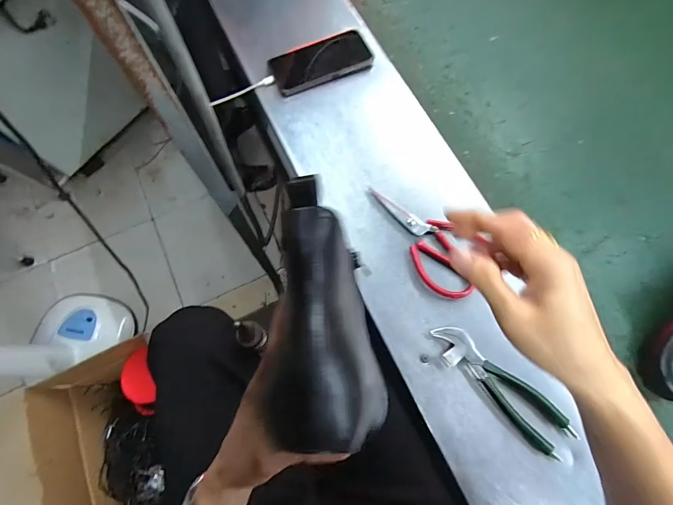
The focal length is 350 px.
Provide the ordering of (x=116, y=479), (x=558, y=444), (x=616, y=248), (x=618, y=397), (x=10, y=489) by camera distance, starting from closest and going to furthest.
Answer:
(x=618, y=397) → (x=558, y=444) → (x=616, y=248) → (x=116, y=479) → (x=10, y=489)

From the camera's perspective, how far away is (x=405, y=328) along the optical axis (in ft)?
1.50

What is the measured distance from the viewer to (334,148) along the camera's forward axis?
544 millimetres

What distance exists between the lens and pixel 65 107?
114.3 centimetres

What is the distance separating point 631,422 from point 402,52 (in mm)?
649

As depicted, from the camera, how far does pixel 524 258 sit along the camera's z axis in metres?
0.23

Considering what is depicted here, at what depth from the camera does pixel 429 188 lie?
513mm

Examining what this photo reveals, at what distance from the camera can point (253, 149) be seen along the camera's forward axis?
135.1 centimetres

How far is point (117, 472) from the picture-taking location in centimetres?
94.1

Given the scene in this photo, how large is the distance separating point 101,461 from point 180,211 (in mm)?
820

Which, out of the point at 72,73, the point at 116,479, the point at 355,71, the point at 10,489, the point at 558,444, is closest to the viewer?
the point at 558,444

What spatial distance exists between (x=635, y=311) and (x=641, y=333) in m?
0.03

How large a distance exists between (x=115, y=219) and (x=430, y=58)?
1394 mm

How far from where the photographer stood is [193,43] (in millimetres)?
778

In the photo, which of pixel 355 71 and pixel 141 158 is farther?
pixel 141 158

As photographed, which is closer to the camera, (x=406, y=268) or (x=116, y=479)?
(x=406, y=268)

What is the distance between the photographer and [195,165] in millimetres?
494

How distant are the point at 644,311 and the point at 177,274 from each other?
1306 millimetres

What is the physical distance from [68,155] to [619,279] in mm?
1620

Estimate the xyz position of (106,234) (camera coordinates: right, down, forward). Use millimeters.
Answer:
(-962, -77, 1446)

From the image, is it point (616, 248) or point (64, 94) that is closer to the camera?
point (616, 248)

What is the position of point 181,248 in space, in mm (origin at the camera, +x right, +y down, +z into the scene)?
(-588, -15, 1314)

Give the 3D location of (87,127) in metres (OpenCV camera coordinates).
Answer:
(-0.891, -0.449, 1.239)
